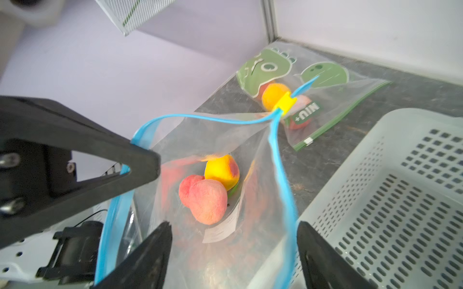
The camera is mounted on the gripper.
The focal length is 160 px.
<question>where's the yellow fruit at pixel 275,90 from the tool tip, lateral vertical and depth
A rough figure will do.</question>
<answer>102 millimetres to the right, 12 millimetres up and 345 millimetres forward, gripper frame.</answer>
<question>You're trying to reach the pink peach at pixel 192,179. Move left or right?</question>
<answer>That's left.</answer>
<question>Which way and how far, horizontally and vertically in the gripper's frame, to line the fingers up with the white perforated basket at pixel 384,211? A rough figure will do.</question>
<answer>The alignment correction needed for the white perforated basket at pixel 384,211 in the tool frame is 242 millimetres to the right and 123 millimetres down.</answer>
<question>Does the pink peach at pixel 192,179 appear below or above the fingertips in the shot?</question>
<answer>The pink peach at pixel 192,179 appears above the fingertips in the shot.</answer>
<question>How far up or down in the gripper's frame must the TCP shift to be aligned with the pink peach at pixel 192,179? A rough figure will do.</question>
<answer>The TCP, moving up or down in gripper coordinates to center on the pink peach at pixel 192,179, needs to go 128 millimetres down.</answer>
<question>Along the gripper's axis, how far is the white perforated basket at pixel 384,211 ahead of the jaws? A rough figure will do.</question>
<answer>124 millimetres.</answer>
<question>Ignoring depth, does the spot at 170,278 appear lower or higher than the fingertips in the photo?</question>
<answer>In the photo, the spot at 170,278 appears lower than the fingertips.</answer>
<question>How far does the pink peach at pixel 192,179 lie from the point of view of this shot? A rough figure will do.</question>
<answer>Looks like 334 millimetres.</answer>
